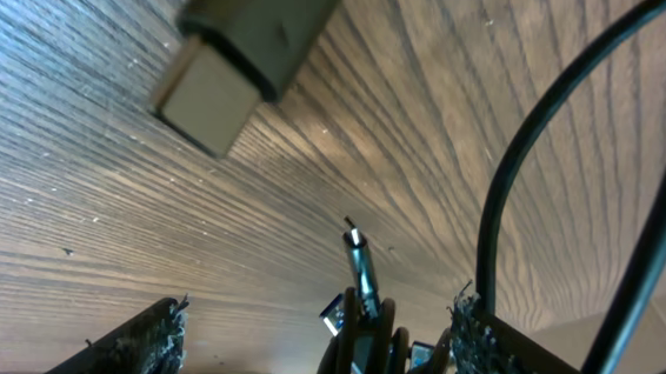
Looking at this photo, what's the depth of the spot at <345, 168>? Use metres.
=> 0.146
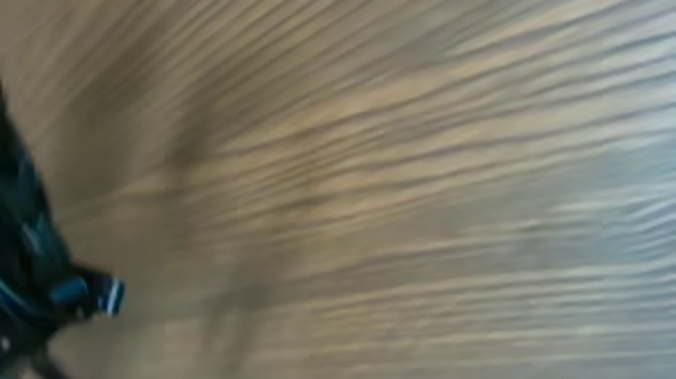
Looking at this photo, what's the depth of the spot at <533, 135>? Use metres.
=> 0.271
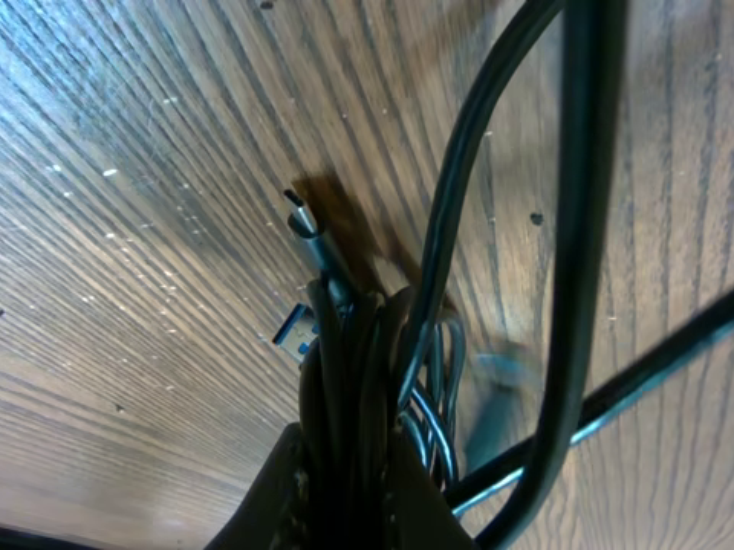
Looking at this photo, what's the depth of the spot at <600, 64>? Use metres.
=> 0.084
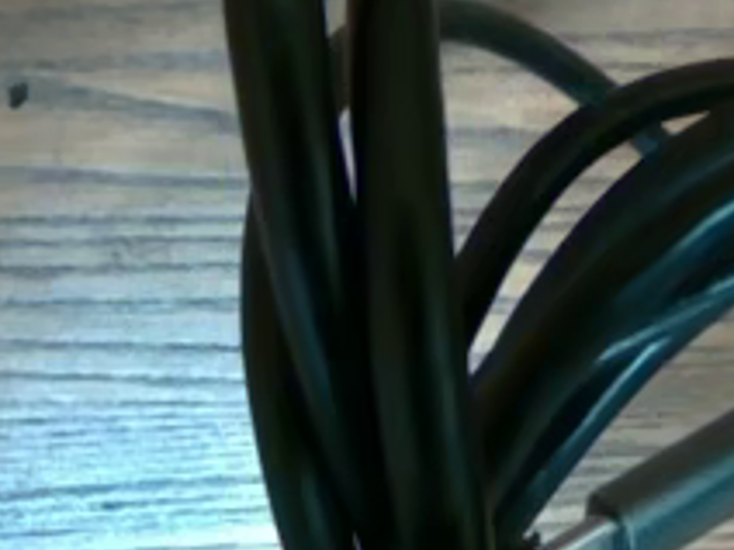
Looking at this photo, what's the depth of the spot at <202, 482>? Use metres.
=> 0.205
